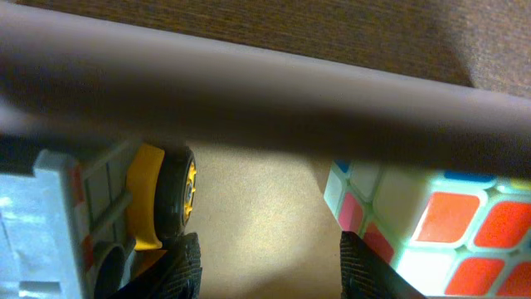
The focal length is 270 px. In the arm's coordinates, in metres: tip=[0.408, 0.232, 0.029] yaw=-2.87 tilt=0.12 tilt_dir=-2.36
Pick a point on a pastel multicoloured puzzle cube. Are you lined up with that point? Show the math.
Pastel multicoloured puzzle cube: at (441, 221)
Spot straight below the gripper: (255, 194)
Gap right in the image ≈ 0.044 m
Gap up in the image ≈ 0.024 m, after correcting for the viewing angle (in raw pixels, the point is below the landing spot)
Image right, in the arm's axes = (cos(yaw), sin(yaw)) = (cos(-2.87), sin(-2.87)) = (-0.963, -0.268)
Image up, in the arm's axes = (-sin(yaw), cos(yaw)) = (0.268, -0.963)
Move = gap right × image right + gap up × image up = 0.044 × (-0.963, -0.268) + 0.024 × (0.268, -0.963) = (-0.036, -0.035) m
Target = tip + move = (0.408, 0.232) + (-0.036, -0.035) = (0.372, 0.197) m
Length of the move = √((-0.036)² + (-0.035)²) = 0.050 m
Lined up (within 0.02 m)? 0.050 ≥ 0.02, so no
